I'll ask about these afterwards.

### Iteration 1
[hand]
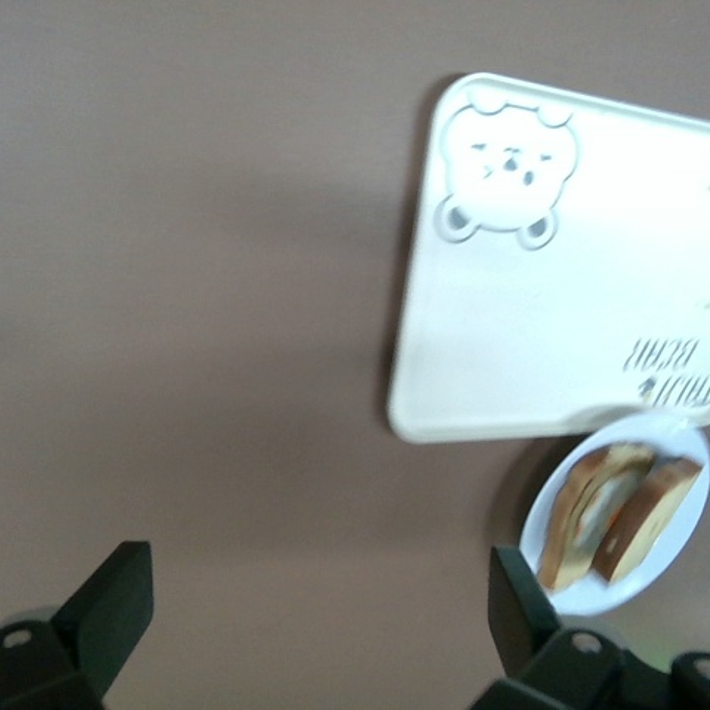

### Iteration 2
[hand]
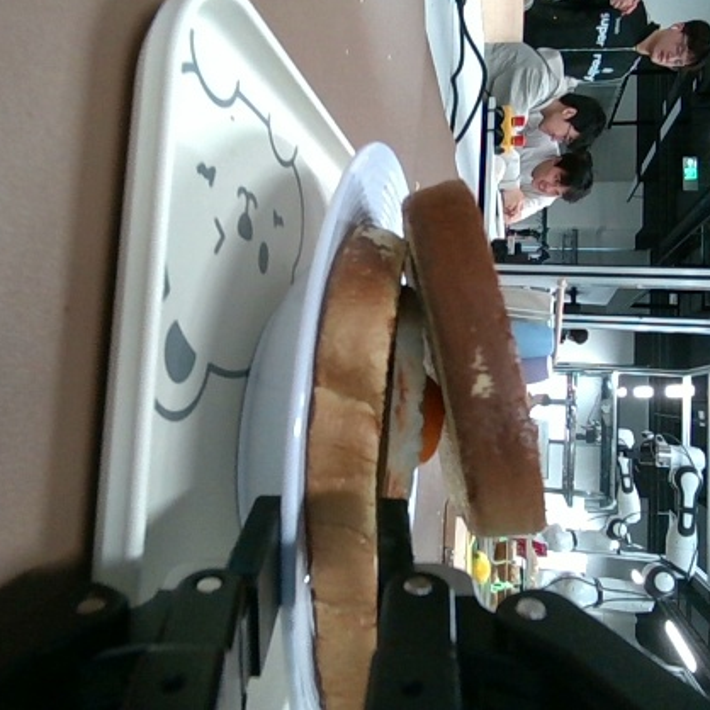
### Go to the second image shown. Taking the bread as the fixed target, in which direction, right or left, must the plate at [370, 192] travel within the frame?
Right

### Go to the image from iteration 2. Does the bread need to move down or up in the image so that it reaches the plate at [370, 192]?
Up

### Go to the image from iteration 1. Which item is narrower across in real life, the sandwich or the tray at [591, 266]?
The sandwich

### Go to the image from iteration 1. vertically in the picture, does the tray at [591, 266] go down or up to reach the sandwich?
Down

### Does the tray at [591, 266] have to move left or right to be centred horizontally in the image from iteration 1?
Left

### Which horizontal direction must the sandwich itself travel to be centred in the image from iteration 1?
Left

